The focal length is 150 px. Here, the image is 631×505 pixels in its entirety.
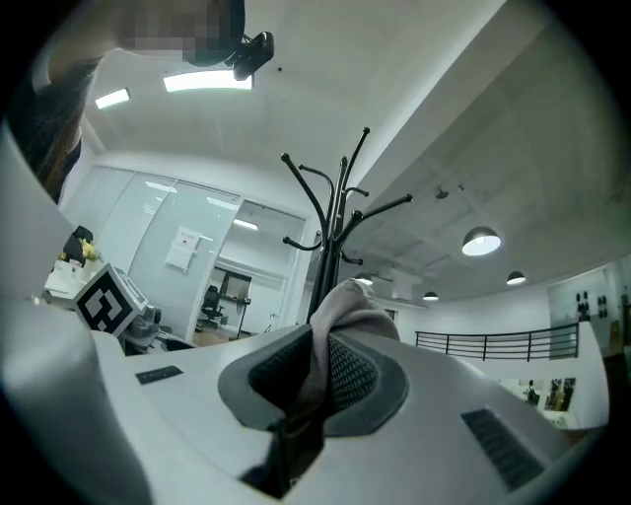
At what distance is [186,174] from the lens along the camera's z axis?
1671mm

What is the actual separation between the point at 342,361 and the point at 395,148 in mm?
1062

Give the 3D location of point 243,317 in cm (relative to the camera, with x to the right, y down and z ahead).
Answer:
(-189.9, 168.8, 346.2)

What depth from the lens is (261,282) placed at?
4085 millimetres

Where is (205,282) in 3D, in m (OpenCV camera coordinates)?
(-1.187, 0.328, 1.369)

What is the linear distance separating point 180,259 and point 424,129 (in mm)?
2383

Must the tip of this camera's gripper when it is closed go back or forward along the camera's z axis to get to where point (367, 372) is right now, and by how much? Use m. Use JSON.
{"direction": "back", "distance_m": 0.047}

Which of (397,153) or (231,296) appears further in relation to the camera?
(231,296)

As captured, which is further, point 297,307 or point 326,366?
point 297,307

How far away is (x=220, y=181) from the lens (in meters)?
1.788

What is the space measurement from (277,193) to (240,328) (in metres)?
3.492

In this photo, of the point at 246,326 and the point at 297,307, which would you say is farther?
the point at 246,326

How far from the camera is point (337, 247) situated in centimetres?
35.0

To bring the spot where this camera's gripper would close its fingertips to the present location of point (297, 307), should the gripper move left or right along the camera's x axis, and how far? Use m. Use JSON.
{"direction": "left", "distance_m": 0.202}

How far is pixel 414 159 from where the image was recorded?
0.756 m

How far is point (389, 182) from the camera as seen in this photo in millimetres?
978

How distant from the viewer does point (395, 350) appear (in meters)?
0.065

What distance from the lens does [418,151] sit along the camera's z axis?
0.699 m

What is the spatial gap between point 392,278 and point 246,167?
14.313ft

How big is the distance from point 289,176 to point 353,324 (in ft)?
7.789

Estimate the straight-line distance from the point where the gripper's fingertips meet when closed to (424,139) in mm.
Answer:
1069

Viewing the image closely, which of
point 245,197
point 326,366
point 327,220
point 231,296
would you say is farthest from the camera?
point 231,296

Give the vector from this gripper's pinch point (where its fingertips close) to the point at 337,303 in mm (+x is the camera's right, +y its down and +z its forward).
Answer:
(23, -15, -1)

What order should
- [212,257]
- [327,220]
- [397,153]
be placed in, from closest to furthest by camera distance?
1. [327,220]
2. [397,153]
3. [212,257]

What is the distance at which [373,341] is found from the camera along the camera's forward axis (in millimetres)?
79

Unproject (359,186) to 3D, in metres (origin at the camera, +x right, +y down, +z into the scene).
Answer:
(0.336, -0.510, 1.091)

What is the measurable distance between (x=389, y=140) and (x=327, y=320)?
3.422ft
